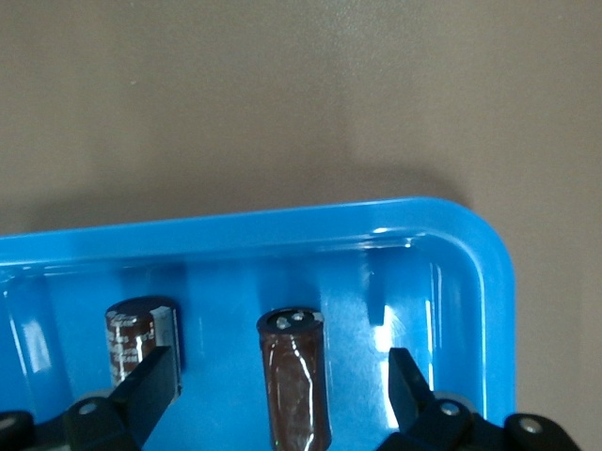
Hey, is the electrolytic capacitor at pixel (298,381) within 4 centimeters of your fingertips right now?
Yep
